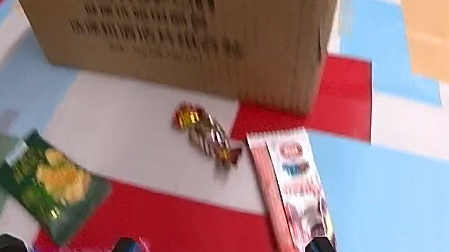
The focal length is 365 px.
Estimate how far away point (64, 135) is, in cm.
25.9
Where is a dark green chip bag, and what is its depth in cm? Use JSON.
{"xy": [49, 186], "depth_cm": 22.3}
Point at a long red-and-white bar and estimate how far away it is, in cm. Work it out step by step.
Position in the image: (295, 213)
Edge pixels: (273, 236), (330, 223)
Size in pixels = √((330 - 273)² + (236 - 223)²) = 58 px
True size ≈ 3.3 cm
Depth = focal length × true size / size in pixels = 365 × 3.3 / 58 = 20.8 cm
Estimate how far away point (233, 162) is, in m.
0.219
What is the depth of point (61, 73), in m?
0.297
